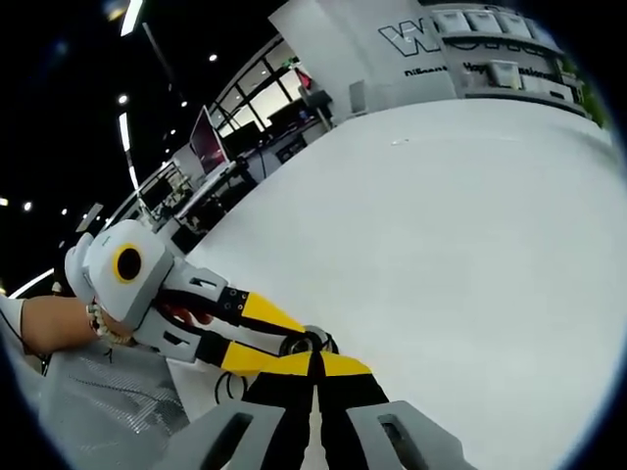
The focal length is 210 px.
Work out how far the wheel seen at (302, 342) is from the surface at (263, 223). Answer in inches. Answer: Roughly 11 inches
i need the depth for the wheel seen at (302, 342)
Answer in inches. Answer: Roughly 5 inches
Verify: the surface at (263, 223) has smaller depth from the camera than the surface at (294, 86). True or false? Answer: True
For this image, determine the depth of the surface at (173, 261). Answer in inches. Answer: Roughly 6 inches
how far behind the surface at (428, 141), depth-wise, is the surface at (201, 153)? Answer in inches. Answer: Roughly 15 inches
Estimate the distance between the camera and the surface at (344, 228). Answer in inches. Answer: Roughly 10 inches
